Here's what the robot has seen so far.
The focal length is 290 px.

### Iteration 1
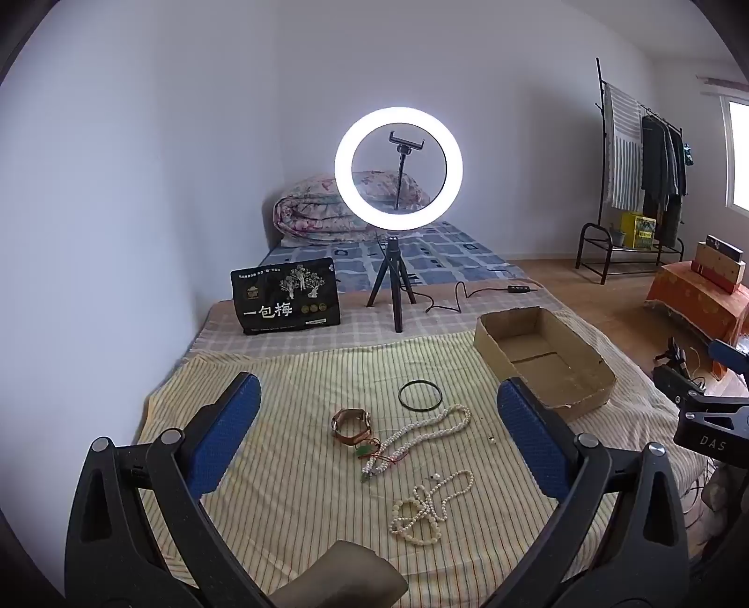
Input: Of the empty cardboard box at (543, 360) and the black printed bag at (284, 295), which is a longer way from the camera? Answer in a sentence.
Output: The black printed bag is further away.

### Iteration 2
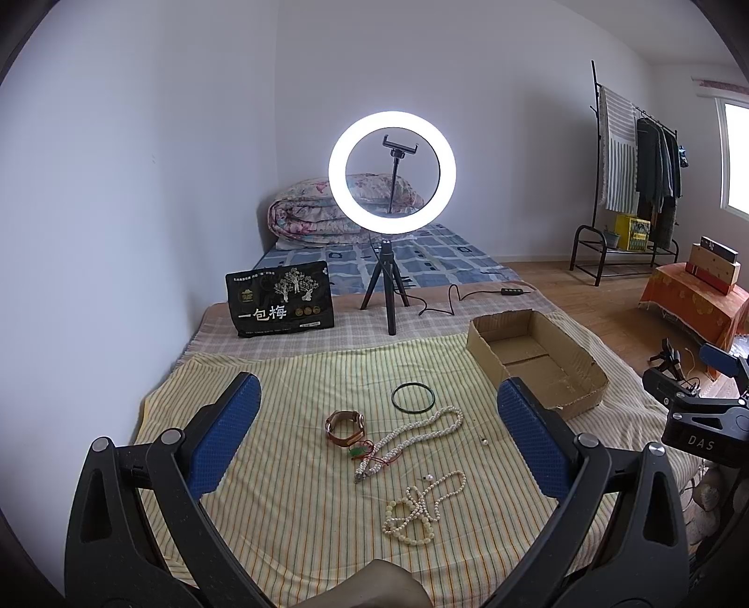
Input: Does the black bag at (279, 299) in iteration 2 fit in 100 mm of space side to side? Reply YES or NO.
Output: NO
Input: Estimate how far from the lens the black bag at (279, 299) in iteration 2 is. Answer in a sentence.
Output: The black bag at (279, 299) in iteration 2 sits about 611 mm away.
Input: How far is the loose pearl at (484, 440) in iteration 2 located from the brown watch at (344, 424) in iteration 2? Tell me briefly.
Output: approx 203 mm
